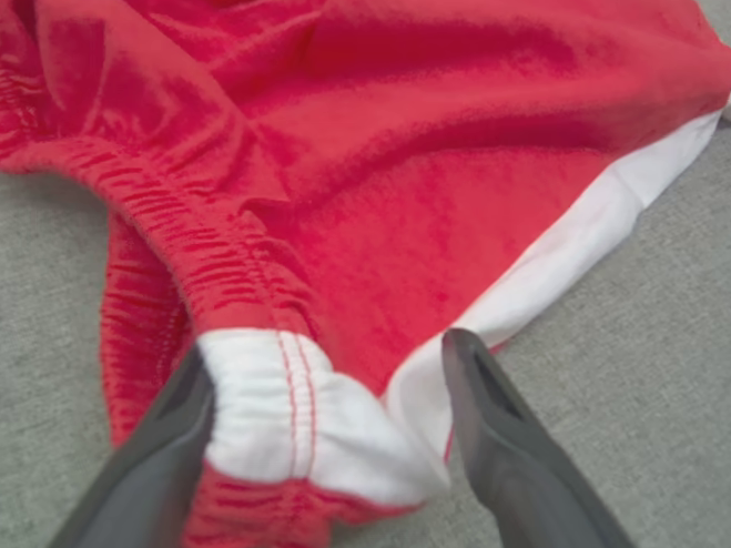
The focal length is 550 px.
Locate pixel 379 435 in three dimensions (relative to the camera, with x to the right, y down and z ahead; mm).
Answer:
(3, 29, 96)

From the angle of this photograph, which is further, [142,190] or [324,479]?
[142,190]

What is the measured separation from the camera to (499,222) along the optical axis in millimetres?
154

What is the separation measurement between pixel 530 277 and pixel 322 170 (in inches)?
2.47

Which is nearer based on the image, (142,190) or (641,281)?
(142,190)

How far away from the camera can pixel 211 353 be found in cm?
9.1

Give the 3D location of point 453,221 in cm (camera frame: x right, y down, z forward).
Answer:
(2.4, -1.4, 15.1)

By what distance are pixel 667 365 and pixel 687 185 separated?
79mm

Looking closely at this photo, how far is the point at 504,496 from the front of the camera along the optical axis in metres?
0.074

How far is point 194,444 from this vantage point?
77mm

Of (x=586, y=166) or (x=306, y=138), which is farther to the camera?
(x=586, y=166)

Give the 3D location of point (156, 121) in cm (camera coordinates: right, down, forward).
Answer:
(-4.9, -3.6, 12.9)

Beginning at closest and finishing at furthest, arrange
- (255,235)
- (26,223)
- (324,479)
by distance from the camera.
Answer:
(324,479) → (255,235) → (26,223)

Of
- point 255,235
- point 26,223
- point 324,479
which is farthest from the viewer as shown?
point 26,223

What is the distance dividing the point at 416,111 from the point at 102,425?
0.369 ft

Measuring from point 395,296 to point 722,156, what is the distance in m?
0.153

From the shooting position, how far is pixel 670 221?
0.182 m

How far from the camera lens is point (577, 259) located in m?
0.156

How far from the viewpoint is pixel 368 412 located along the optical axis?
9.7cm

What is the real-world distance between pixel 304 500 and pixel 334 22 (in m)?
0.125

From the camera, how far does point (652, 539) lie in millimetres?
120

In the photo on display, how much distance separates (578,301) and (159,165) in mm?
117

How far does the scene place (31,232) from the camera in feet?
0.443
